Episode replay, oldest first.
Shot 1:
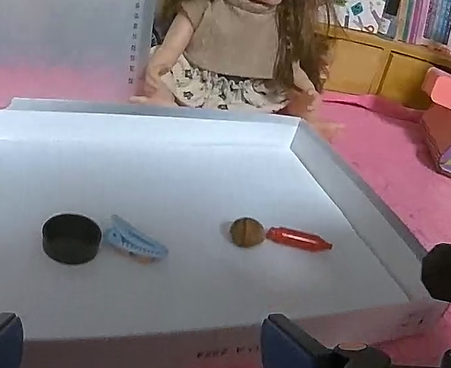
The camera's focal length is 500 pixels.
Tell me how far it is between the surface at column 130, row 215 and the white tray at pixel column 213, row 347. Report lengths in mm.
126

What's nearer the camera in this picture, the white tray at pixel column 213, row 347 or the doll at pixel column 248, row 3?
white tray

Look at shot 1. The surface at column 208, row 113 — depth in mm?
416

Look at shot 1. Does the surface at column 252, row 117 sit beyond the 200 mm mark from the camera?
yes

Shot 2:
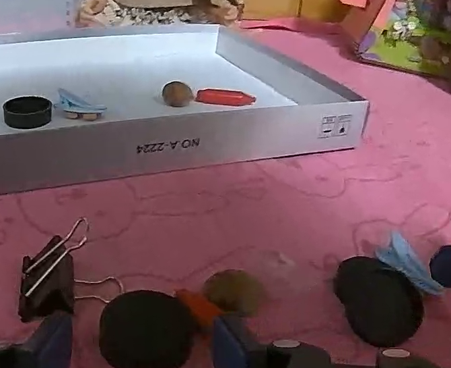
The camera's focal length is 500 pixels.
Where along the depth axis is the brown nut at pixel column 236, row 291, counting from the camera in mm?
188

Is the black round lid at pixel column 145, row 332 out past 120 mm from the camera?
yes

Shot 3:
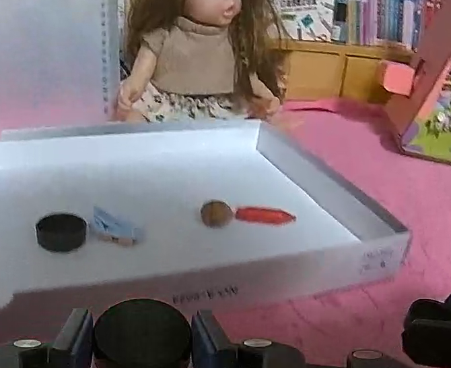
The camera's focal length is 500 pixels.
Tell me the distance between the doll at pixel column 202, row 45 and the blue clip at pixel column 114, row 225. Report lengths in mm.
279

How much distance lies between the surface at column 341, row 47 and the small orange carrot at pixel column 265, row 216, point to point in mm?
406

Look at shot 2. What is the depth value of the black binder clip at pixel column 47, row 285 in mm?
180

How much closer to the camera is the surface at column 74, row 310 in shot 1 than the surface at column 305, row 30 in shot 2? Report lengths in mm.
465

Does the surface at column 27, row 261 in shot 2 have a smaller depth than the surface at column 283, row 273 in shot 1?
yes

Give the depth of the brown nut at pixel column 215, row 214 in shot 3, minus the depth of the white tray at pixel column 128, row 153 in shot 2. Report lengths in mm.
93

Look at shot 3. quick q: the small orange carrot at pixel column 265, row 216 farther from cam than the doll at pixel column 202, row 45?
no

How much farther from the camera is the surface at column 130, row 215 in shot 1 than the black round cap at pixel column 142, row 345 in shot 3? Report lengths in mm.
196

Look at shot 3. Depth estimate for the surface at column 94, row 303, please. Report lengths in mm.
239

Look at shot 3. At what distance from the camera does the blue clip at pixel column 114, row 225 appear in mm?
328

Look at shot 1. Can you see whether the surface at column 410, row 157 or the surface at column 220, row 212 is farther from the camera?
surface at column 410, row 157

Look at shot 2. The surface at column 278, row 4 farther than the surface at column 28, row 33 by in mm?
279

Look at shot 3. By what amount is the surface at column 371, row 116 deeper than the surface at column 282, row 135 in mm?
228

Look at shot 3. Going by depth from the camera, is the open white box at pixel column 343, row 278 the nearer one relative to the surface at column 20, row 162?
yes

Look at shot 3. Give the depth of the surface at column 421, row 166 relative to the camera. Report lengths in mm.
552

